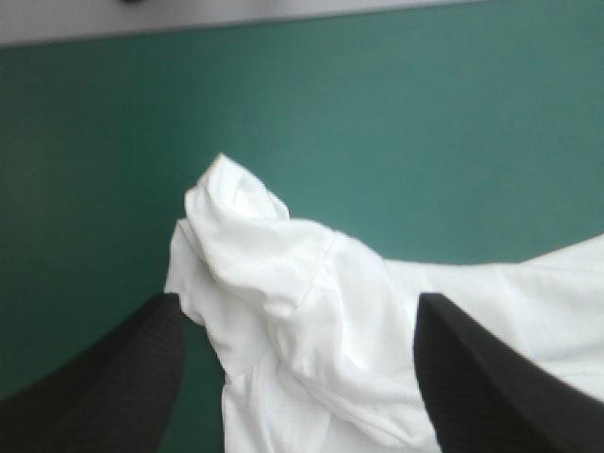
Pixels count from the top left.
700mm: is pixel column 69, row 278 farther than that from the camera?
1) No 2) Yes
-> 1
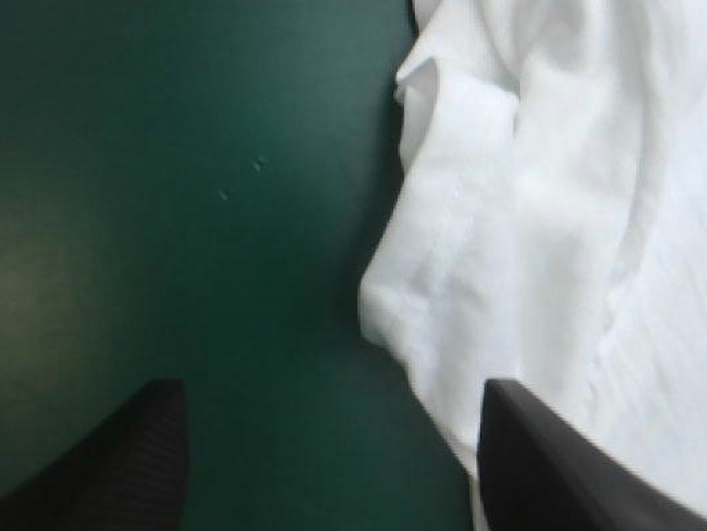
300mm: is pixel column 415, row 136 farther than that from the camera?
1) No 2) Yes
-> 1
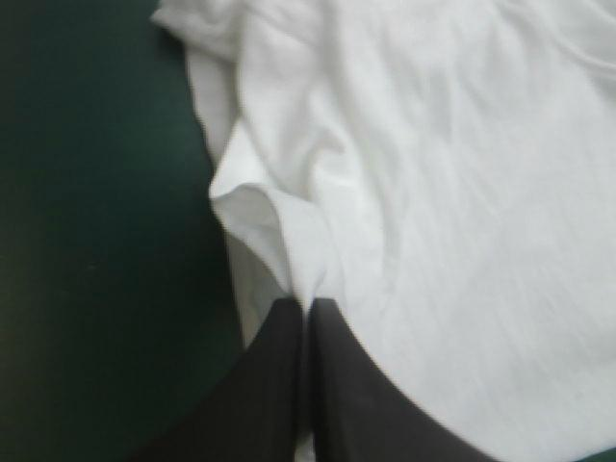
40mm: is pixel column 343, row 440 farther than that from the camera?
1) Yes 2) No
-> 1
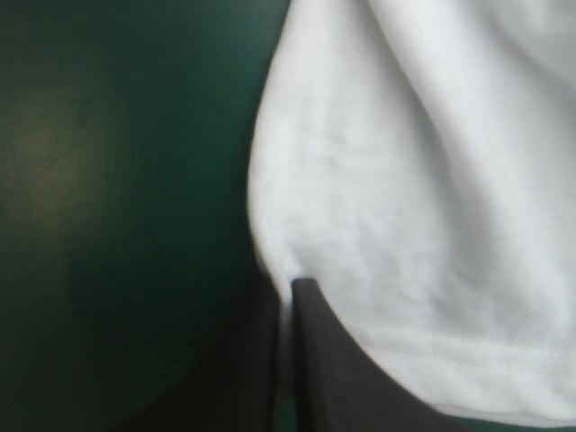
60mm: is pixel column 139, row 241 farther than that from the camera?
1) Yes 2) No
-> 1
